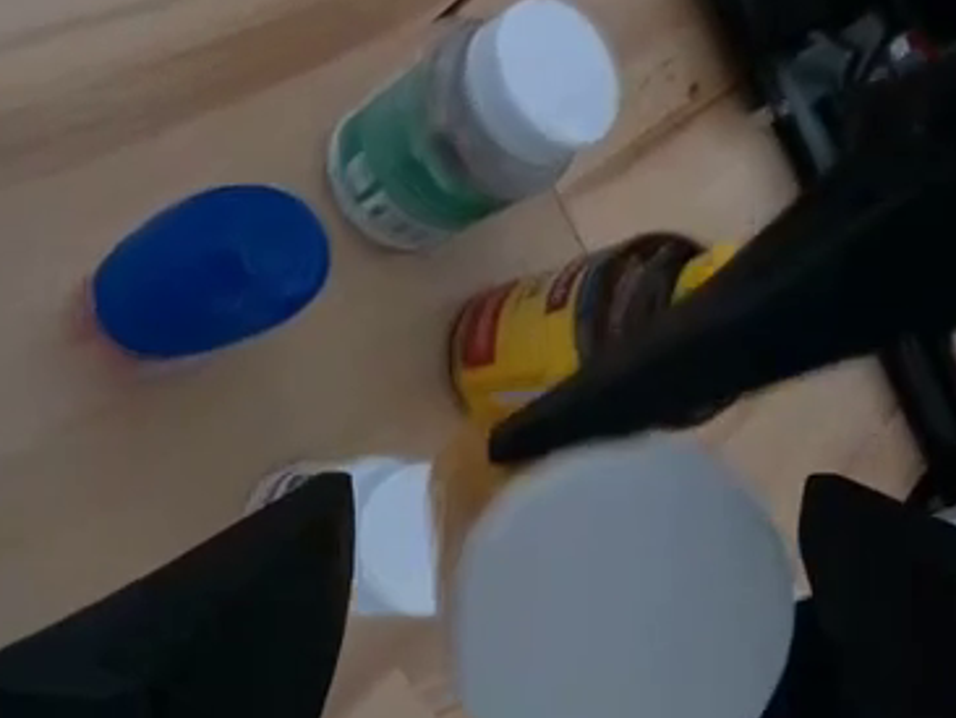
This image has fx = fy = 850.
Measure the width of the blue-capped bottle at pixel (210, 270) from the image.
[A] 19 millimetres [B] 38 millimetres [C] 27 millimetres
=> B
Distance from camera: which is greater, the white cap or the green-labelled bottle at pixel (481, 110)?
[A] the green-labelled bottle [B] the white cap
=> A
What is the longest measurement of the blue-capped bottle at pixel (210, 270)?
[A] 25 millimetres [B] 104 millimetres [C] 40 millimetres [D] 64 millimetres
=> D
